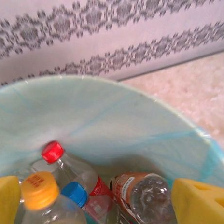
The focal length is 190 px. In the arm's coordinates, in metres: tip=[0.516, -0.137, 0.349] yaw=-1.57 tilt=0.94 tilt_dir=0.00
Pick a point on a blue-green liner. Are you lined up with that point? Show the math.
Blue-green liner: pixel (88, 111)
Going straight down, the gripper lands at: (94, 204)
Error right in the picture: about -0.008 m
Error up in the picture: about 0.087 m
Picture right, in the arm's axes = (cos(yaw), sin(yaw)) = (cos(-1.57), sin(-1.57)) = (0.001, -1.000)
Picture up, in the arm's axes = (-sin(yaw), cos(yaw)) = (1.000, 0.001)
Move = error right * picture right + error up * picture up = -0.008 * (0.001, -1.000) + 0.087 * (1.000, 0.001) = (0.087, 0.008) m
Target = tip + move = (0.516, -0.137) + (0.087, 0.008) = (0.603, -0.129) m
Distance to move = sqrt(0.087^2 + 0.008^2) = 0.087 m
Lined up (within 0.02 m)? 0.087 >= 0.02, so no
